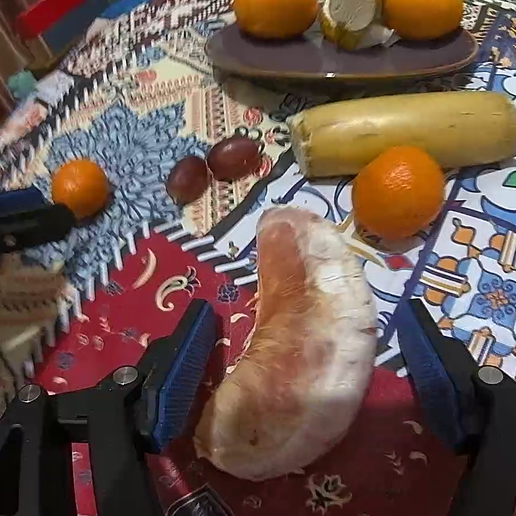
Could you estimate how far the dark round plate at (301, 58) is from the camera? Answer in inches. 8.8 in
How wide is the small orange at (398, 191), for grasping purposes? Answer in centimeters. 3.7 cm
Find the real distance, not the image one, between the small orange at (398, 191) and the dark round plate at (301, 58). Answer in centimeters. 15.0 cm
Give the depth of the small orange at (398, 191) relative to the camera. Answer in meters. 0.118 m
